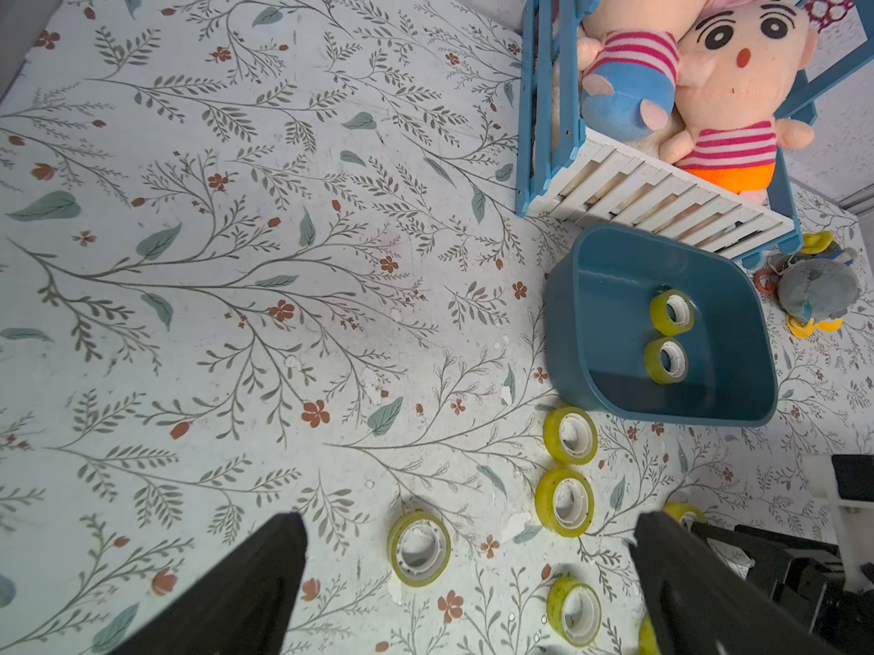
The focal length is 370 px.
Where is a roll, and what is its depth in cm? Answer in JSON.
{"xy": [568, 430], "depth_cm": 34.3}
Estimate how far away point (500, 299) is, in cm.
35.1
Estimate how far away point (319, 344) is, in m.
0.277
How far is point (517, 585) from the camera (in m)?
0.289
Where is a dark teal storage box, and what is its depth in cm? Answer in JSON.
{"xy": [623, 265], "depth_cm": 39.9}
